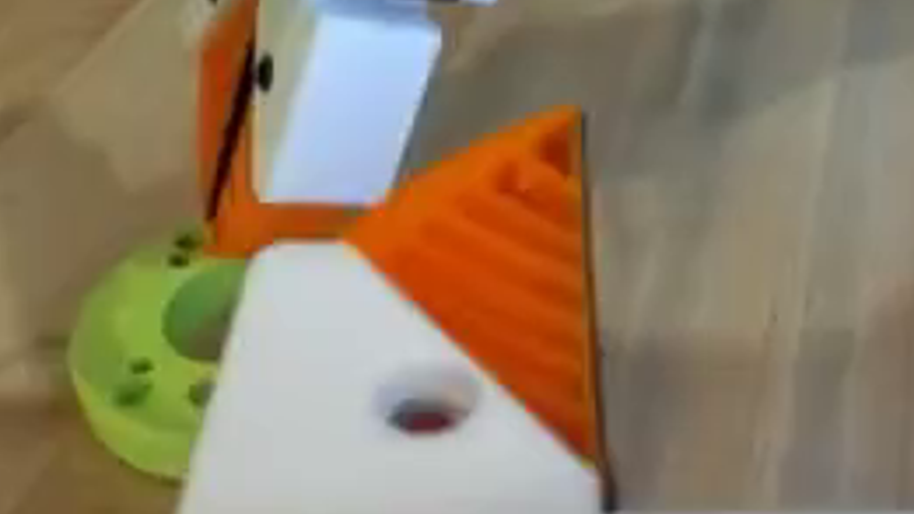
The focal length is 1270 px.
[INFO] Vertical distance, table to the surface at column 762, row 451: 0 centimetres
